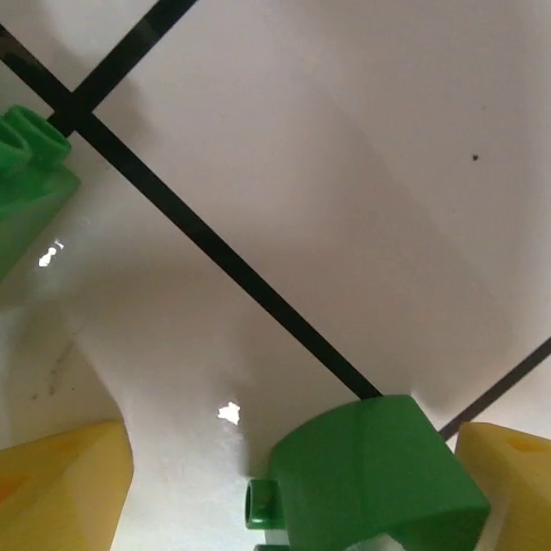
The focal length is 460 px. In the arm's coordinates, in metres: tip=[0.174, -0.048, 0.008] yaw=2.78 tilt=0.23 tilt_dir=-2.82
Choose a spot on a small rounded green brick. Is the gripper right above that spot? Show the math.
Small rounded green brick: pixel (373, 476)
Going straight down, the gripper lands at: (291, 443)
Error right in the image: about 0.011 m
Error up in the image: about 0.005 m (measured in the arm's xy plane; from this camera angle, the point appears below the landing spot)
Image right, in the arm's axes = (cos(yaw), sin(yaw)) = (cos(2.78), sin(2.78)) = (-0.935, 0.354)
Image up, in the arm's axes = (-sin(yaw), cos(yaw)) = (-0.354, -0.935)
Move = error right * image right + error up * image up = 0.011 * (-0.935, 0.354) + 0.005 * (-0.354, -0.935) = (-0.012, -0.001) m
New position = tip + move = (0.174, -0.048) + (-0.012, -0.001) = (0.162, -0.049) m
Distance to move = sqrt((-0.012)^2 + (-0.001)^2) = 0.012 m
Lined up (within 0.02 m)? 0.012 < 0.02, so yes
